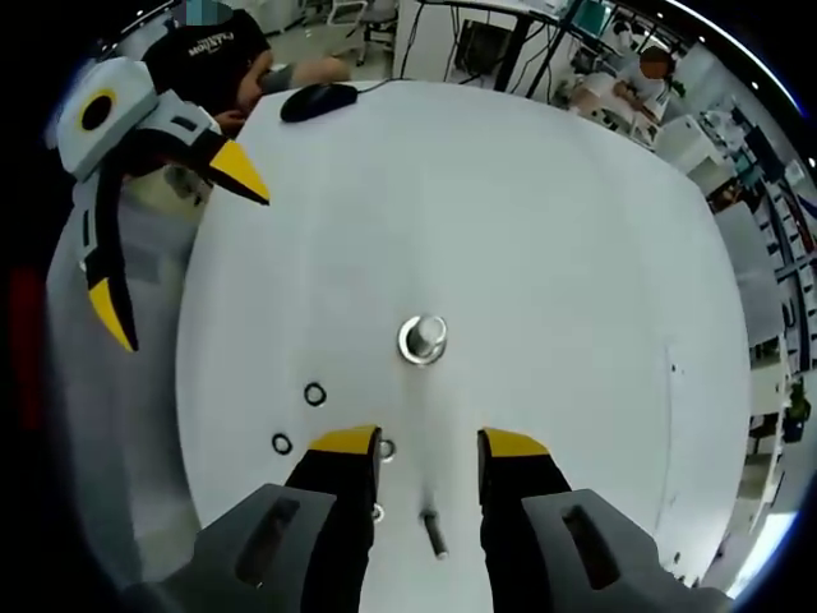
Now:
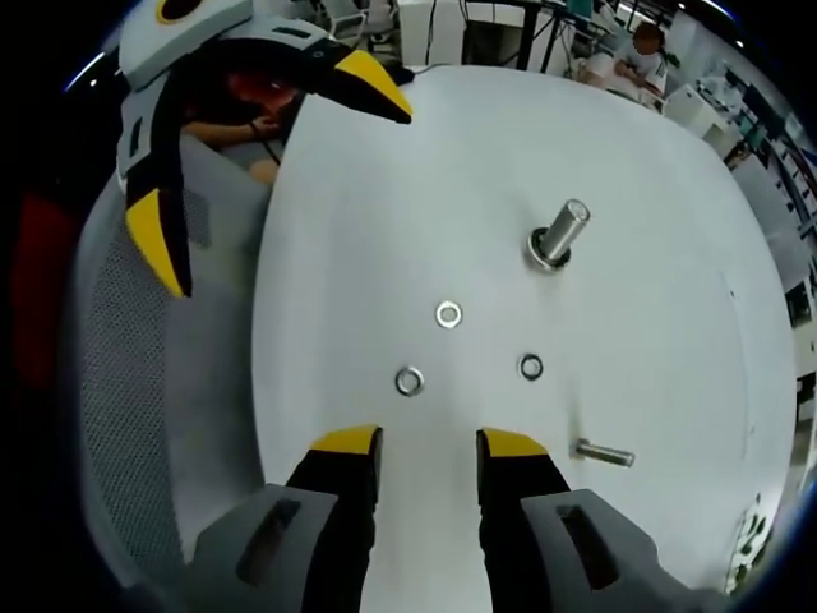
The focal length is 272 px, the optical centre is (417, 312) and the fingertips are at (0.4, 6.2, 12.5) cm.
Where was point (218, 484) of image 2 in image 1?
[161, 484]
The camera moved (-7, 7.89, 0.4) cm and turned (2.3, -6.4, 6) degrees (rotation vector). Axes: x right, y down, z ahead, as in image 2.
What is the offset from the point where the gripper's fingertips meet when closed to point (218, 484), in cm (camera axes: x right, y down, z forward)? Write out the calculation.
Same point in image 1: (161, 484)
Lens distortion: too large to triangulate
Estimated depth ≈ 14.2 cm
Right of the camera ≈ -16.3 cm
Down from the camera ≈ 14.1 cm
From the fingertips = (right, down, depth) − fingertips = (-16.3, 14.1, 14.2) − (0.4, 6.2, 12.5) = (-16.7, 7.9, 1.7) cm
Between the fingers? no
